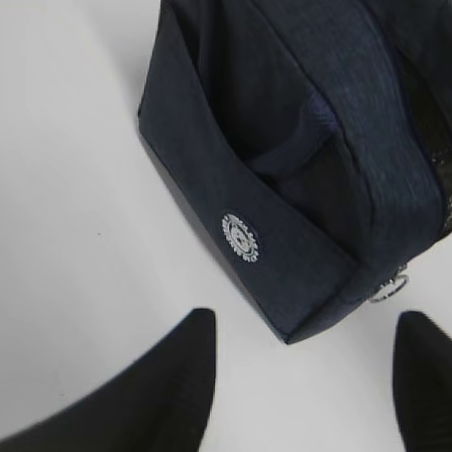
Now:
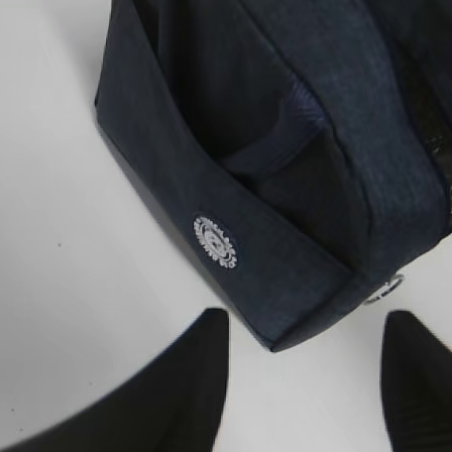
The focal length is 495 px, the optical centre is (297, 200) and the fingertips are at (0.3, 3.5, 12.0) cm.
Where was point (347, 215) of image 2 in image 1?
[353, 209]
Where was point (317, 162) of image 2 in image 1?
[329, 161]
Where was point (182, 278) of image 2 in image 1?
[207, 273]
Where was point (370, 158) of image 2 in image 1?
[374, 159]
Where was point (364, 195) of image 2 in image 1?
[368, 190]
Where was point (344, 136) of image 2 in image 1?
[352, 138]
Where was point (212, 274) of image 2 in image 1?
[234, 269]
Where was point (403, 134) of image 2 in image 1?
[404, 140]
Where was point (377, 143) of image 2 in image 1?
[381, 147]
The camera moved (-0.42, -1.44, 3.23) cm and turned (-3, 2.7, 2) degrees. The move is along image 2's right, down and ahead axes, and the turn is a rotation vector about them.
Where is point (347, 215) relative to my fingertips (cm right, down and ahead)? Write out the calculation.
Match in image 1: (353, 209)
Lens distortion: small
With the camera's turn undone = (353, 209) rotated by (3, -2.7, -2) degrees = (329, 182)
Disparity in y = 182 - 215 = -33 px
Pixels from centre = 182 - 200 = -18 px
Depth = (focal length * move down - pixels from centre * move ahead) / disparity = (495 * (-1.44) - (-18) * 3.23) / (-33) = (-712.8 - (-58.14)) / (-33) = -654.66 / (-33) = 19.8 cm
Right of the camera = (x - centre x) * depth / focal length = (347 - 297) * 19.8 / 495 = 2.0 cm
Down from the camera = (y - centre y) * depth / focal length = (215 - 200) * 19.8 / 495 = 0.6 cm
Offset = (right, down, depth) - fingertips = (2.0, 0.6, 19.8) - (0.3, 3.5, 12.0) = (1.7, -2.9, 7.8) cm
Would closing now pinch that exact spot? no
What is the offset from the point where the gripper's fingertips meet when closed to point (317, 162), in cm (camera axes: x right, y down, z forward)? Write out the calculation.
Match in image 1: (329, 161)
Lens distortion: small
With the camera's turn undone = (329, 161) rotated by (3, -2.7, -2) degrees = (304, 134)
Disparity in y = 134 - 162 = -28 px
Pixels from centre = 134 - 200 = -66 px
Depth = (focal length * move down - pixels from centre * move ahead) / disparity = (495 * (-1.44) - (-66) * 3.23) / (-28) = (-712.8 - (-213.18)) / (-28) = -499.62 / (-28) = 17.8 cm
Right of the camera = (x - centre x) * depth / focal length = (317 - 297) * 17.8 / 495 = 0.7 cm
Down from the camera = (y - centre y) * depth / focal length = (162 - 200) * 17.8 / 495 = -1.4 cm
Offset = (right, down, depth) - fingertips = (0.7, -1.4, 17.8) - (0.3, 3.5, 12.0) = (0.4, -4.9, 5.8) cm
Would closing now pinch that exact spot? no
